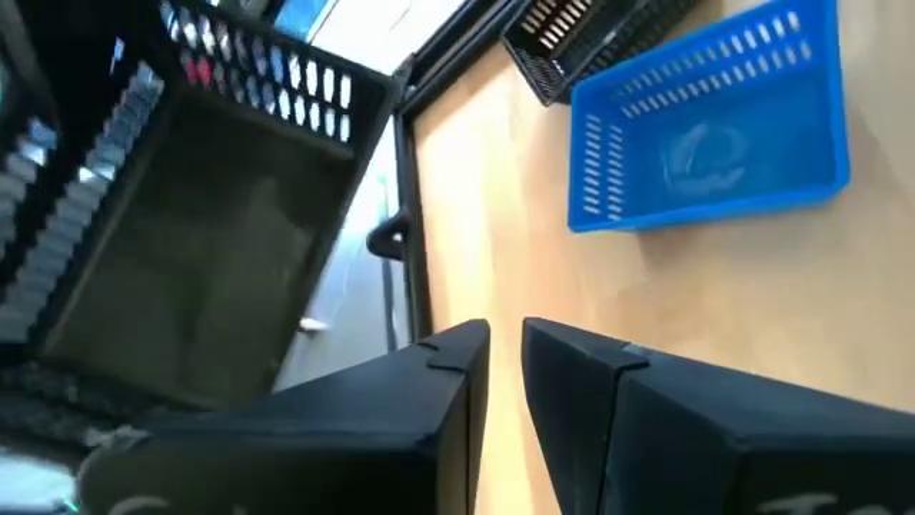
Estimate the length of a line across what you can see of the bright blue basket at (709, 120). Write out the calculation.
True size: about 16.1 cm
Opposite edges: (573, 133), (842, 96)
Size in the image = sqrt((842 - 573)^2 + (133 - 96)^2) = 272 px
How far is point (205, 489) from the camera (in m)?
0.04
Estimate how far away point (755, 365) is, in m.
0.28
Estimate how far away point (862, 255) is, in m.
0.25
